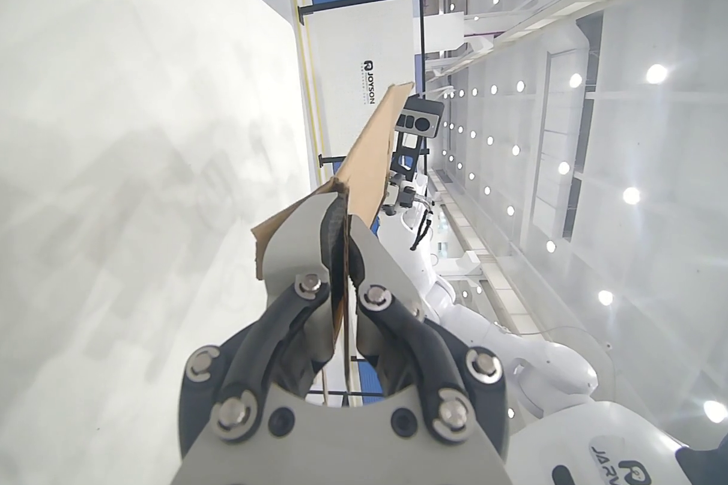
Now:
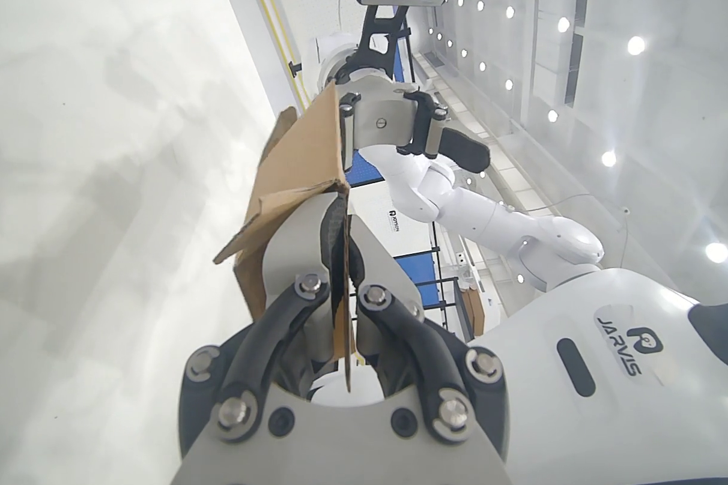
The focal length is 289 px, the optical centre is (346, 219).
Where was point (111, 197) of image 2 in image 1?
[193, 243]
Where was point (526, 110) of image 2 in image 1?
[525, 236]
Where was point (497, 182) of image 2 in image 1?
[493, 300]
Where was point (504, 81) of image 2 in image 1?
[506, 207]
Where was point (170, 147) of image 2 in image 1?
[239, 212]
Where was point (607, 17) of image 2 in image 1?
[604, 168]
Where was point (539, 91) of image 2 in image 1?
[539, 222]
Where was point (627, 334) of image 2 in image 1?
[618, 465]
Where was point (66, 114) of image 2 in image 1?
[187, 173]
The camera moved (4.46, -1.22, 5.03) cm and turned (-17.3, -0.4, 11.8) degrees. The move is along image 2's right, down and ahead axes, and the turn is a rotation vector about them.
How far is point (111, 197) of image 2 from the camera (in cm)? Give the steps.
Same point in image 1: (193, 243)
Lens distortion: too large to triangulate
Depth by eye ≈ 22.7 cm
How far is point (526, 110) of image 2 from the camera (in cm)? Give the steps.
Same point in image 1: (525, 236)
Lens distortion: small
Without the rotation = (525, 236) rotated by (17.3, 0.4, -11.8) degrees = (527, 108)
Shift in y = 108 - 110 = -2 px, too small to triangulate
Depth by eye ≈ 471.4 cm
